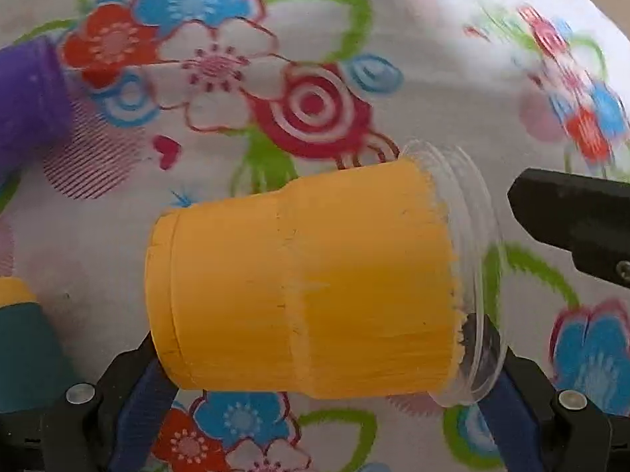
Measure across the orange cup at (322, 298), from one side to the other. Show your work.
Real size: about 5.6 cm
Edge pixels: (314, 175), (330, 400)
Size in pixels = sqrt((330 - 314)^2 + (400 - 175)^2) = 226 px
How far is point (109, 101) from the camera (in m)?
0.19
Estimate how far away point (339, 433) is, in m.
0.16
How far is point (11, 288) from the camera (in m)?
0.13
